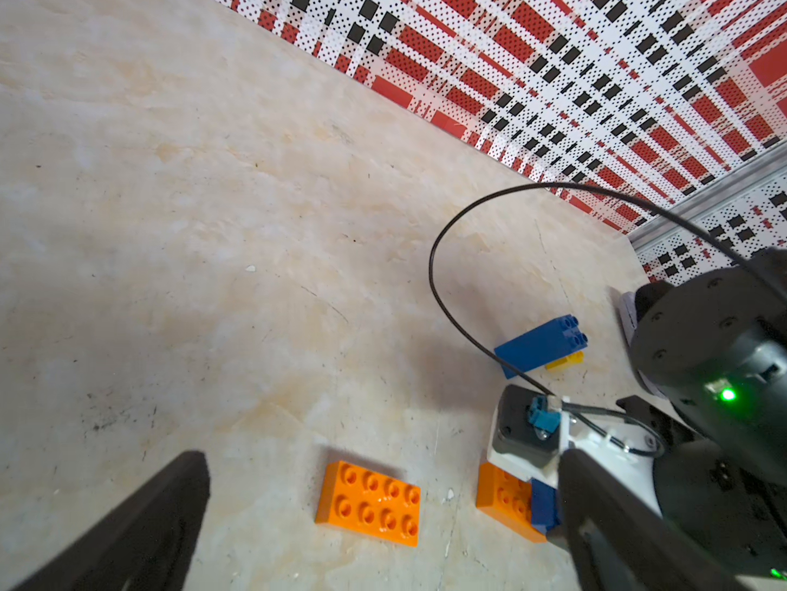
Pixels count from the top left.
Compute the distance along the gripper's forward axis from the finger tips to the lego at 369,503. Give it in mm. 74 mm
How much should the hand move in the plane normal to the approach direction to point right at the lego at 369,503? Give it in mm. 7 mm left, then 136 mm down
